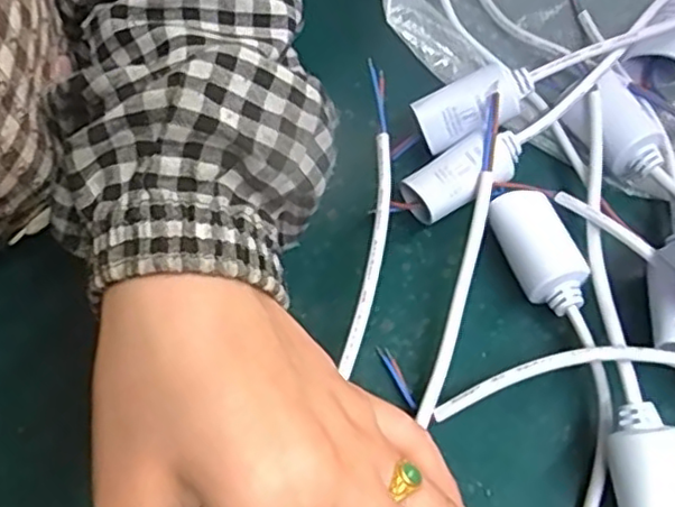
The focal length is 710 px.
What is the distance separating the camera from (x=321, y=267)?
0.31 metres

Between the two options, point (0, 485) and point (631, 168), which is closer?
point (0, 485)

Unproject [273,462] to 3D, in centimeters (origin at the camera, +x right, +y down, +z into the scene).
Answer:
(-1.7, 5.6, 19.1)

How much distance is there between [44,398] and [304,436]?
0.14 m

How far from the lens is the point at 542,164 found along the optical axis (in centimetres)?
32.0

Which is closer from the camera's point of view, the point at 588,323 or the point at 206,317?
the point at 206,317

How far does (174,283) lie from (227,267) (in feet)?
0.06

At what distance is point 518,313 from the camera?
287mm

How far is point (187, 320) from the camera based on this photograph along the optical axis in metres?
0.20

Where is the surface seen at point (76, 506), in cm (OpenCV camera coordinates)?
(-9.7, 9.4, 26.4)

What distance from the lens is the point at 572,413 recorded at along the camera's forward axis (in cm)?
27.0

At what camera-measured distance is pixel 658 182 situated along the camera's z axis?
0.972ft

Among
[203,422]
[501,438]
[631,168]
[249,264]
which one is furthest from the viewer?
[631,168]

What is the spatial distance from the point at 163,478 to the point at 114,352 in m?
0.04

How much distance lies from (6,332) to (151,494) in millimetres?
135

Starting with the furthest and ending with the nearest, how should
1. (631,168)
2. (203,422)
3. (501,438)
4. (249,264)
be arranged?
(631,168) → (501,438) → (249,264) → (203,422)

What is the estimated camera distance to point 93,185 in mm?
221

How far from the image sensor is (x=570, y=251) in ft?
0.91

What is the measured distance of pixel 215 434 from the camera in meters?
0.19

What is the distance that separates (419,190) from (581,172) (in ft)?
0.25

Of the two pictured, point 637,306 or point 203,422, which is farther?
point 637,306

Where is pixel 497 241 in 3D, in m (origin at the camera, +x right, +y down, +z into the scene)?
(0.066, -0.005, 0.290)

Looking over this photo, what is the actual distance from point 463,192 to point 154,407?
0.497 feet
